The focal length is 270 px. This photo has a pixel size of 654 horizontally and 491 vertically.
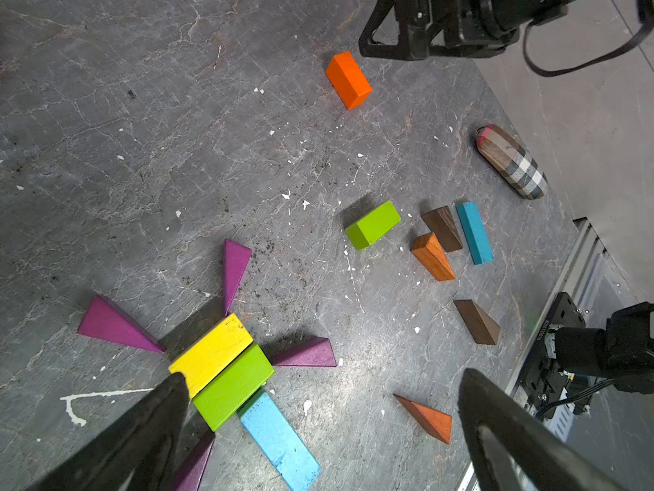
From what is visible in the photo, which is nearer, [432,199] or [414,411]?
[414,411]

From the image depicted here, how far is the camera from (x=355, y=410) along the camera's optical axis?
0.293 meters

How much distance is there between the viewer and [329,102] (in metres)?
0.363

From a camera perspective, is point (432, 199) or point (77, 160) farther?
point (432, 199)

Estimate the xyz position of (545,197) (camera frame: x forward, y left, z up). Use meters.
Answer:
(0.547, -0.432, 0.090)

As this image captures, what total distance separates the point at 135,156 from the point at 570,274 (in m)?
0.707

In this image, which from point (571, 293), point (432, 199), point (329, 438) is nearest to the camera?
point (329, 438)

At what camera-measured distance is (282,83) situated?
33.8 cm

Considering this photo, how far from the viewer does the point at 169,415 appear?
85 millimetres

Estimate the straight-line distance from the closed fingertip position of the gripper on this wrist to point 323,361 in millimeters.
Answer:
171

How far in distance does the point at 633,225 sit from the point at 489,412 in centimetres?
74.3

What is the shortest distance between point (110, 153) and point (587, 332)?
2.049 ft

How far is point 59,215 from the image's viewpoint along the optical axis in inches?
8.64

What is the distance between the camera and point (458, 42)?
0.683 ft

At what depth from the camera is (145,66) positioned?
27.1cm

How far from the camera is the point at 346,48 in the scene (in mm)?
399

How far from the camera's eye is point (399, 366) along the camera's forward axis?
0.327 m

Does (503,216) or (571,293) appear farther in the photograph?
(571,293)

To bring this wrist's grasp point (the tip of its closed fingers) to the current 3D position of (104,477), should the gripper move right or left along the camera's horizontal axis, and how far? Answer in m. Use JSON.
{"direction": "left", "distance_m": 0.048}

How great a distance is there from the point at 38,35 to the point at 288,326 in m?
0.341

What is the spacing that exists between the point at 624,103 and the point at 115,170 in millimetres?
756

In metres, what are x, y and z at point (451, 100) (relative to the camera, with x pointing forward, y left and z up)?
(0.482, -0.221, 0.242)

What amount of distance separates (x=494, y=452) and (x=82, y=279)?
28.2cm

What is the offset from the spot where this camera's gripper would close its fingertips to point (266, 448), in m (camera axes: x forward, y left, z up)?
(0.141, 0.050, -0.115)

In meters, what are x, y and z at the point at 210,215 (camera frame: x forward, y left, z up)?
(0.270, 0.116, 0.028)

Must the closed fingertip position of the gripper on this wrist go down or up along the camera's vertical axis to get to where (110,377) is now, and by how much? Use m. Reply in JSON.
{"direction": "down", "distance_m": 0.050}

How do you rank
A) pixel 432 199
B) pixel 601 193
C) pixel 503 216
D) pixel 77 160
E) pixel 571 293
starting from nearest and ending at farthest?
pixel 77 160 < pixel 432 199 < pixel 503 216 < pixel 571 293 < pixel 601 193
